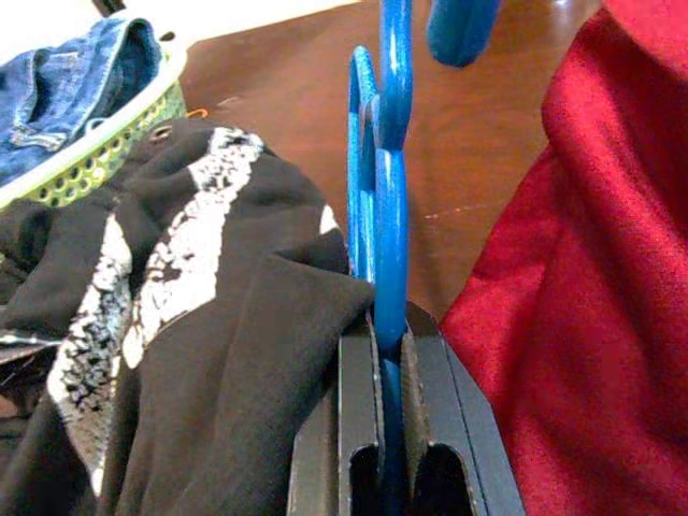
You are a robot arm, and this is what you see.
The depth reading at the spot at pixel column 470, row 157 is 262 millimetres.
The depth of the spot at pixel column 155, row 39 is 314 millimetres.
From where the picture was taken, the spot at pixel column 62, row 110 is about 312 millimetres away.
